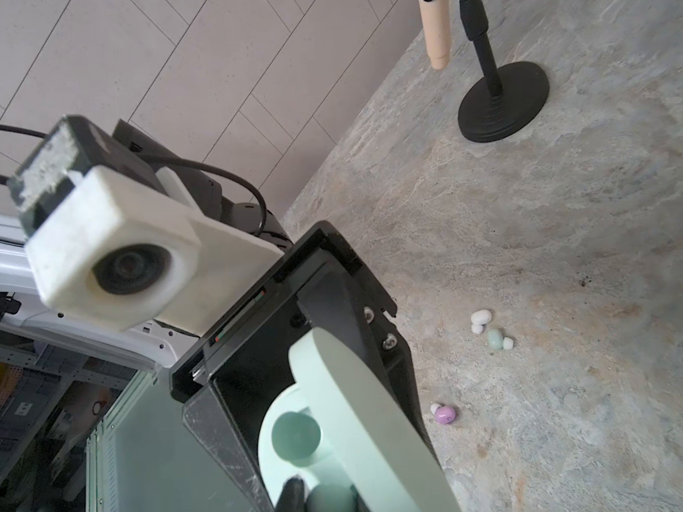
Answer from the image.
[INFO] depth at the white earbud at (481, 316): 0.40 metres
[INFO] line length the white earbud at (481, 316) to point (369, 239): 0.22 metres
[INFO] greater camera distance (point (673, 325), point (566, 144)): Point (566, 144)
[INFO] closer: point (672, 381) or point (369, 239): Point (672, 381)
